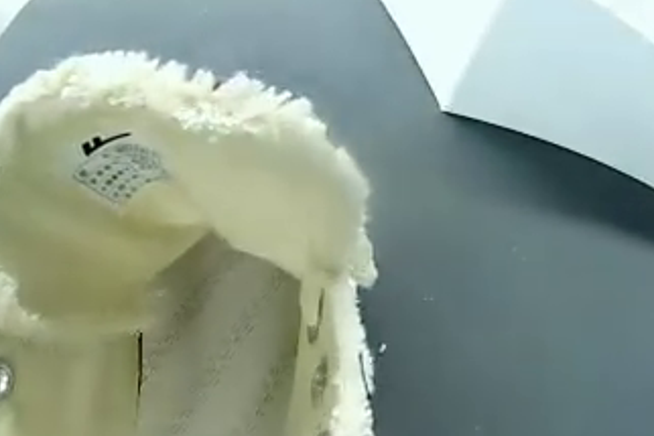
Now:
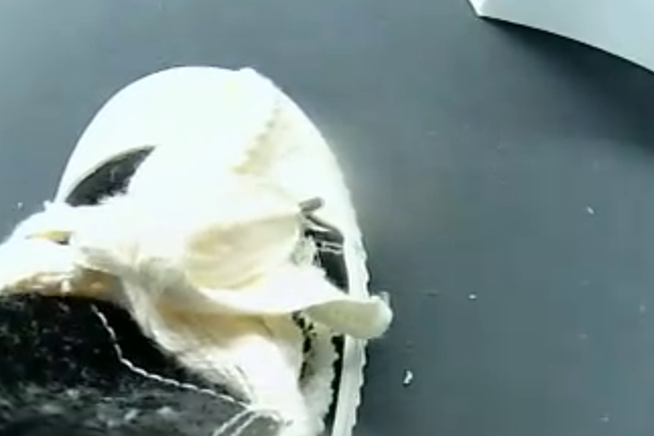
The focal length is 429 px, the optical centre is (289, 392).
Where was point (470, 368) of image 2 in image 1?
[434, 360]
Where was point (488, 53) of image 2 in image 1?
[451, 140]
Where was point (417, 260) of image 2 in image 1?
[394, 280]
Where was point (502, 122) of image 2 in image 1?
[462, 193]
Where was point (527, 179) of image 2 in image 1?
[478, 233]
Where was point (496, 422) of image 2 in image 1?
[456, 403]
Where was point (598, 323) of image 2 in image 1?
[534, 339]
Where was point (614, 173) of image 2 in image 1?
[549, 233]
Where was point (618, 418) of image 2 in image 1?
[557, 413]
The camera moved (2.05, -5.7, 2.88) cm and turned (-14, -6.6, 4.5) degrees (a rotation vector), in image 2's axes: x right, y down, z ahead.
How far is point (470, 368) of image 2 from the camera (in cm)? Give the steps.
In image 1: (434, 360)
Lens distortion: too large to triangulate
Depth ≈ 14.3 cm
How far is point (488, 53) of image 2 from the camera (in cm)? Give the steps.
In image 1: (451, 140)
Lens distortion: too large to triangulate
Depth ≈ 14.2 cm
